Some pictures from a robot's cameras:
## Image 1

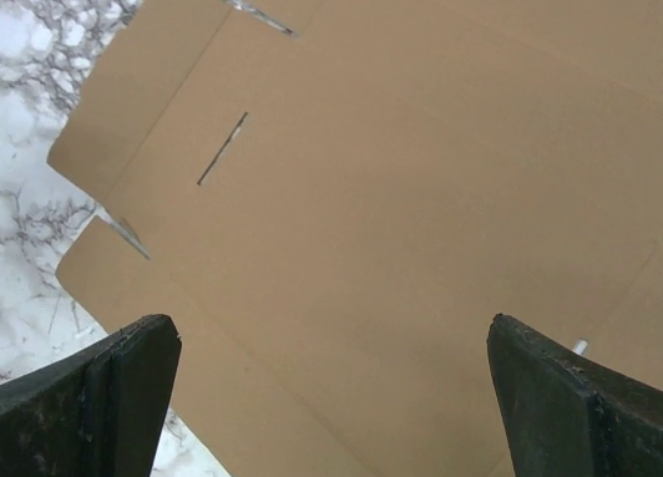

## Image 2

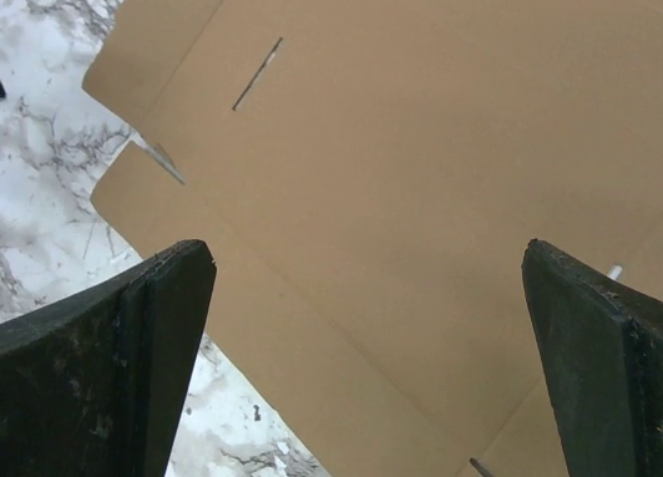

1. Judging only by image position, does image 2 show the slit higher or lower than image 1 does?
higher
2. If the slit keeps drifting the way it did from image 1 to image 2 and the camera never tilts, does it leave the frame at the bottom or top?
top
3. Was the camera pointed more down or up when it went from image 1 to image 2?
down
